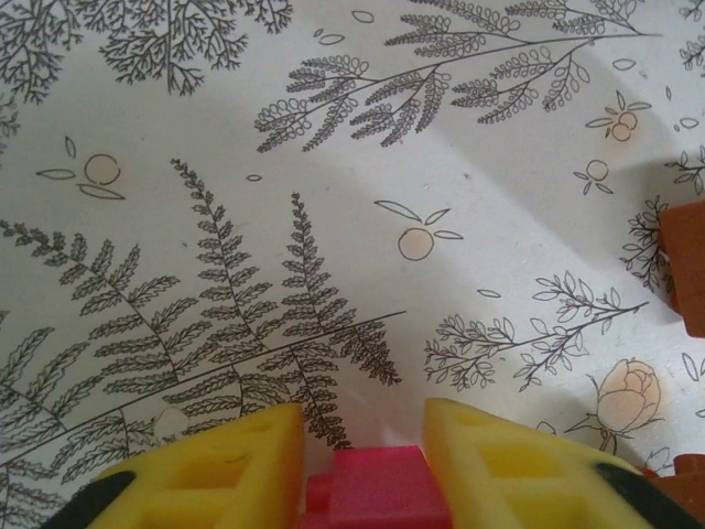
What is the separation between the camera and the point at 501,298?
10.4 centimetres

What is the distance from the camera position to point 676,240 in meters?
0.10

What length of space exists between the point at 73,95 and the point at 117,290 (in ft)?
0.15

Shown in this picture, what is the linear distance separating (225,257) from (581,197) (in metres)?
0.09

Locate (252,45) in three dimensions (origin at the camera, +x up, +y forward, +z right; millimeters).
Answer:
(52, 102, -25)

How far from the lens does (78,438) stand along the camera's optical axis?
0.296ft

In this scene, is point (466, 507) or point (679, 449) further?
point (679, 449)

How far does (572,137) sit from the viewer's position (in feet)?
0.36

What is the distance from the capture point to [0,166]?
0.09m

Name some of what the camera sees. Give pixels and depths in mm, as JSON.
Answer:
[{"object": "pink lego", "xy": [369, 490], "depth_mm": 73}]

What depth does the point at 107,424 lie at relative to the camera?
0.09m

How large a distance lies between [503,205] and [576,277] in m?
0.03

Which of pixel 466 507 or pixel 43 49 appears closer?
pixel 466 507

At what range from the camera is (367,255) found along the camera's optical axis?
10.1cm

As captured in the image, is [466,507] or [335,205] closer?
[466,507]

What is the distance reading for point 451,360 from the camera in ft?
0.33

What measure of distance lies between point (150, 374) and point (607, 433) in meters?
0.11

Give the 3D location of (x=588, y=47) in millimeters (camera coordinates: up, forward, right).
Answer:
(58, 112, 62)
